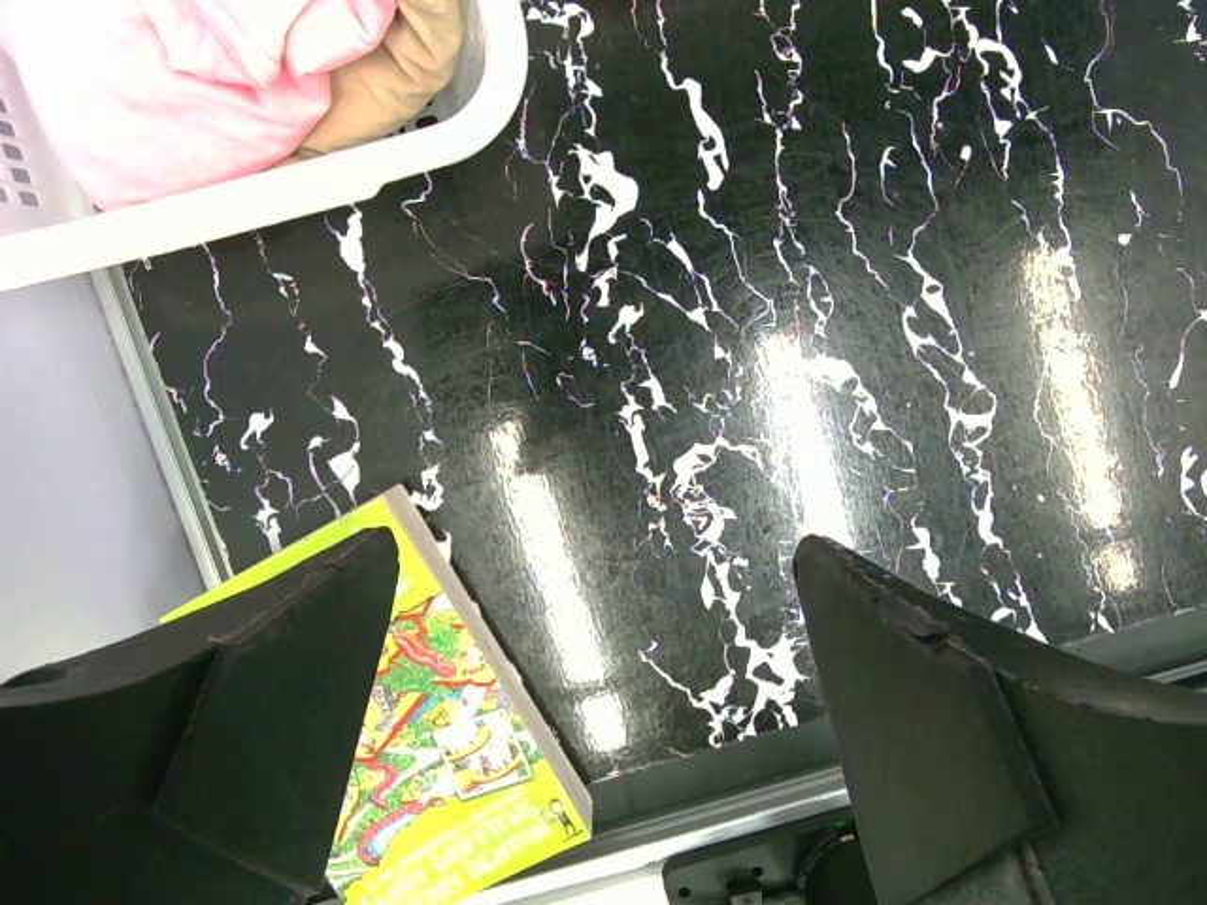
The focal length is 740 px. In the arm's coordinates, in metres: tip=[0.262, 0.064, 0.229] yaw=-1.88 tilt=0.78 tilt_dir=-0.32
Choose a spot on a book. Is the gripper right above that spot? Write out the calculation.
Book: pixel (453, 755)
Going straight down, the gripper lands at: (597, 460)
Error right in the picture ≈ -0.069 m
Error up in the picture ≈ -0.142 m
Picture right, in the arm's axes = (cos(yaw), sin(yaw)) = (cos(-1.88), sin(-1.88)) = (-0.304, -0.953)
Picture up, in the arm's axes = (-sin(yaw), cos(yaw)) = (0.953, -0.304)
Move = error right × picture right + error up × picture up = -0.069 × (-0.304, -0.953) + (-0.142) × (0.953, -0.304) = (-0.114, 0.109) m
Target = tip + move = (0.262, 0.064) + (-0.114, 0.109) = (0.148, 0.173) m
Distance to move = √((-0.114)² + 0.109²) = 0.158 m
Lined up (within 0.02 m)? 0.158 ≥ 0.02, so no
